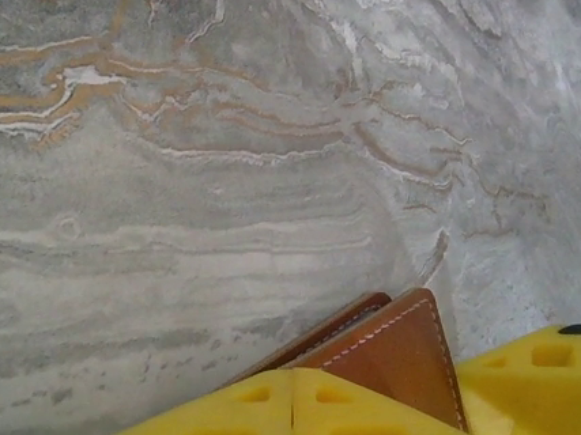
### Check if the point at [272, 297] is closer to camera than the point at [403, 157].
Yes.

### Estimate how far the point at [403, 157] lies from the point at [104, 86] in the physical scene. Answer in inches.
3.8 in.

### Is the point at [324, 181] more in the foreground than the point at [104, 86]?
No.

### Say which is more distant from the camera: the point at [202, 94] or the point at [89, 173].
The point at [202, 94].

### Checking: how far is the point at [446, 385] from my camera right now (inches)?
5.3 in.

